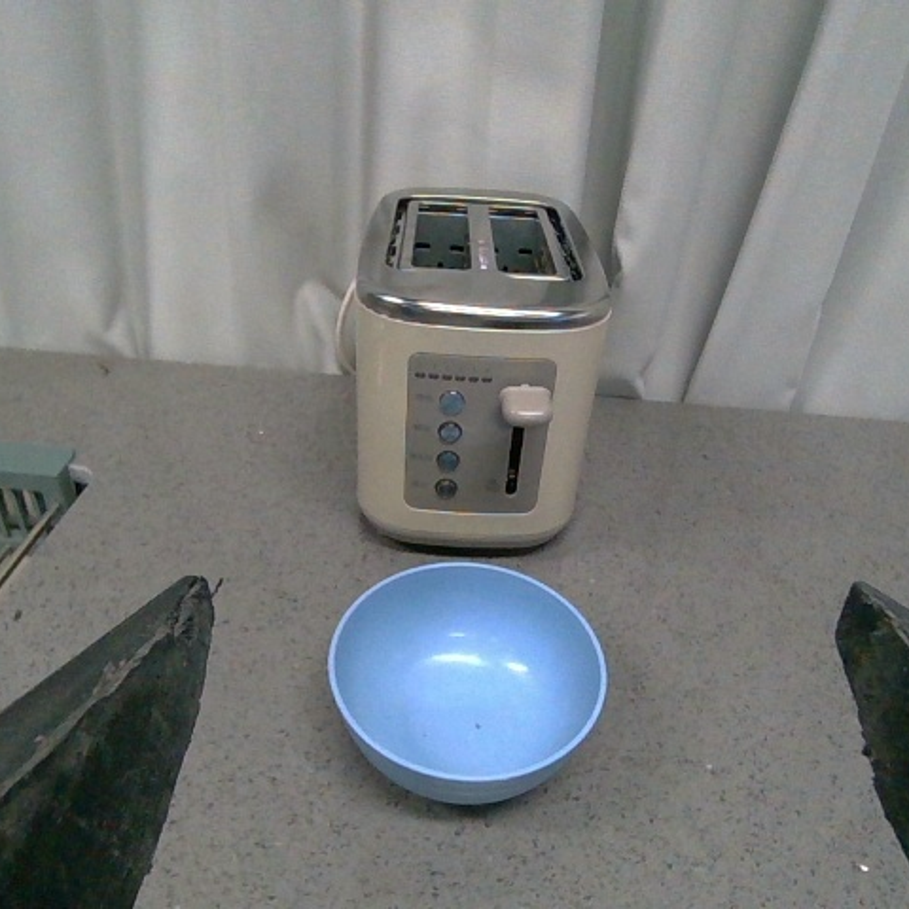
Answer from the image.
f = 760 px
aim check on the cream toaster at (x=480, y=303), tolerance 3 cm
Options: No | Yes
No
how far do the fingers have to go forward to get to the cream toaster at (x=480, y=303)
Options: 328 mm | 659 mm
328 mm
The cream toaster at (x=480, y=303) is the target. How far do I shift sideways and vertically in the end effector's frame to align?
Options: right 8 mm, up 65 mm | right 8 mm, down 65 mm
right 8 mm, down 65 mm
